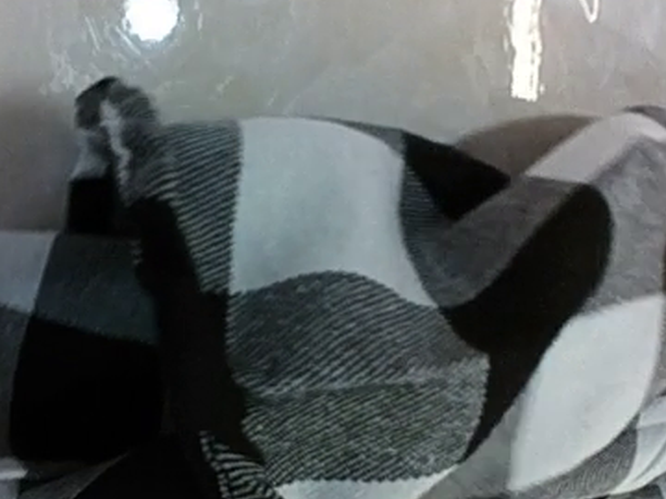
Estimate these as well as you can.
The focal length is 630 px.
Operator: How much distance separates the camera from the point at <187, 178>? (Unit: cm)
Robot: 10.5 centimetres
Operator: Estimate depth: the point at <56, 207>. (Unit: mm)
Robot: 146 millimetres
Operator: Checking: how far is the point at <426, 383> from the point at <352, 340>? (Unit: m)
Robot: 0.015 metres
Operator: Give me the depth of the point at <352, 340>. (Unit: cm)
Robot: 10.3 centimetres
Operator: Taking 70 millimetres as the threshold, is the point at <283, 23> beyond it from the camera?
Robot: Yes
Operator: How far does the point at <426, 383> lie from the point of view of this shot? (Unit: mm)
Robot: 104 millimetres
